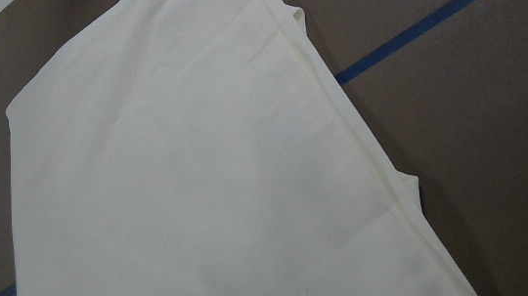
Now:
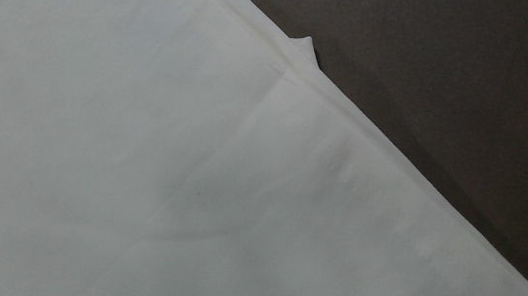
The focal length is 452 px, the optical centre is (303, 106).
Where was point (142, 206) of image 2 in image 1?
[260, 289]
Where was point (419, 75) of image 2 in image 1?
[510, 240]
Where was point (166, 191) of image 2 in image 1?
[281, 283]
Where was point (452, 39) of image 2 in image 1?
out of view
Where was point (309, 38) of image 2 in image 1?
[416, 178]
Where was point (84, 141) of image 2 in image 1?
[221, 219]
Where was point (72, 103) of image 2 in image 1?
[215, 184]
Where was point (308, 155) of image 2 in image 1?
[402, 287]
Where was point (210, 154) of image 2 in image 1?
[320, 261]
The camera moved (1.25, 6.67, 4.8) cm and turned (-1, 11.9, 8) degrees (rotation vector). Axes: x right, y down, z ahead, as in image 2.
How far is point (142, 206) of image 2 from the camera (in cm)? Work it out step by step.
Same point in image 1: (260, 289)
Lens distortion: small
Corrected for the turn = (260, 289) rotated by (1, -11.9, -8) degrees = (190, 297)
Disparity in y = 297 - 206 = 91 px
Pixels from centre = 297 - 106 = 191 px
Depth = (focal length * move down - pixels from centre * move ahead) / disparity = (452 * 6.67 - 191 * 4.8) / 91 = (3014.84 - 916.8) / 91 = 2098.04 / 91 = 23.1 cm
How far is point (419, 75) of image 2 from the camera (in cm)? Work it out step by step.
Same point in image 1: (510, 240)
Lens distortion: small
Corrected for the turn = (510, 240) rotated by (1, -11.9, -8) degrees = (419, 201)
Disparity in y = 201 - 75 = 126 px
Pixels from centre = 201 - 106 = 95 px
Depth = (focal length * move down - pixels from centre * move ahead) / disparity = (452 * 6.67 - 95 * 4.8) / 126 = (3014.84 - 456) / 126 = 2558.84 / 126 = 20.3 cm
